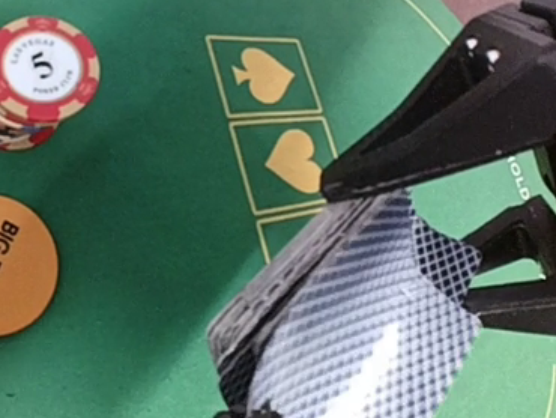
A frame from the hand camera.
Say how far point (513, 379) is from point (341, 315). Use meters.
0.223 m
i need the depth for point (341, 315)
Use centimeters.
11.7 cm
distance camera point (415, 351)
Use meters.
0.127 m
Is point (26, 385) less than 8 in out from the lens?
yes
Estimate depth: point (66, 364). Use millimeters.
159 mm
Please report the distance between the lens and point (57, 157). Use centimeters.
17.6 cm
